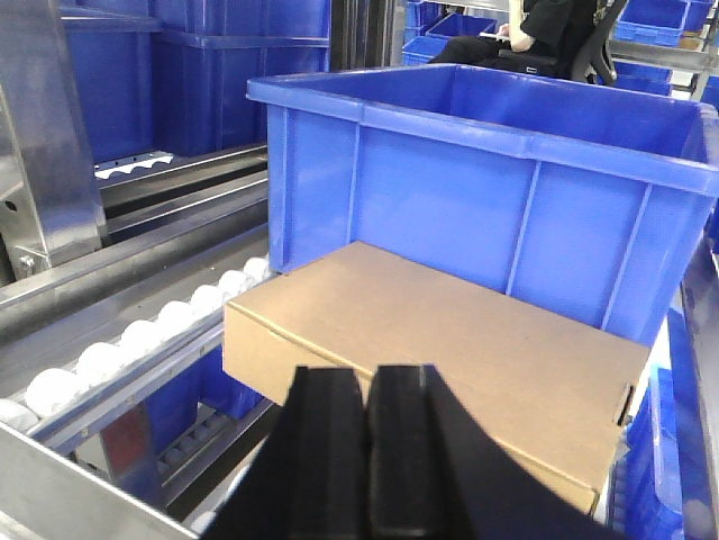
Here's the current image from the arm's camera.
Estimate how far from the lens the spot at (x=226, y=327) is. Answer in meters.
0.365 m.
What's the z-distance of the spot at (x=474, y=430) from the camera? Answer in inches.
3.6 in.
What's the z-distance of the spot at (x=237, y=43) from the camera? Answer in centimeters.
79.8 cm.
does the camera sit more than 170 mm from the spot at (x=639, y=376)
Yes.
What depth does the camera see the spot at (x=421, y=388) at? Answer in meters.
0.106 m.
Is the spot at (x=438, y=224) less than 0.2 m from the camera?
No.
